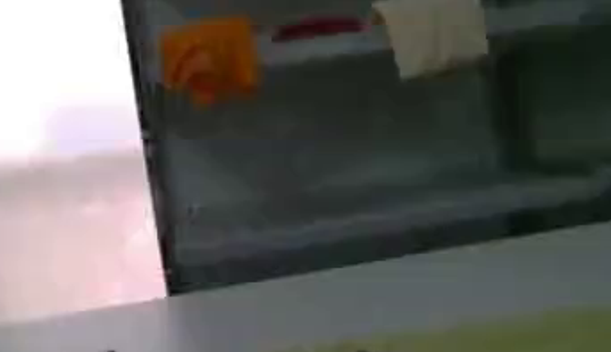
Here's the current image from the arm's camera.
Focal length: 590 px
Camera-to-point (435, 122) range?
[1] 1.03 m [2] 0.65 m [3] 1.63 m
3
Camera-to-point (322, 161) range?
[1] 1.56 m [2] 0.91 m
1
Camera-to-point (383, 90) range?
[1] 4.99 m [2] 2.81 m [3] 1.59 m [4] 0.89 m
3
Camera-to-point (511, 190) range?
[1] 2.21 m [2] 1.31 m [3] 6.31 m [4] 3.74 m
2
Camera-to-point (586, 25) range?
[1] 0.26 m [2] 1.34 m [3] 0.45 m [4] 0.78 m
2
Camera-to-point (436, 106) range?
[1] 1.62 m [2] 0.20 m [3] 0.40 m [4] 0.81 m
1
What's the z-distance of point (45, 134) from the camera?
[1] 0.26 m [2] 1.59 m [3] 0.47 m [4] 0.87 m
2
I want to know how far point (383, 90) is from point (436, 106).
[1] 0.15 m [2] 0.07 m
1
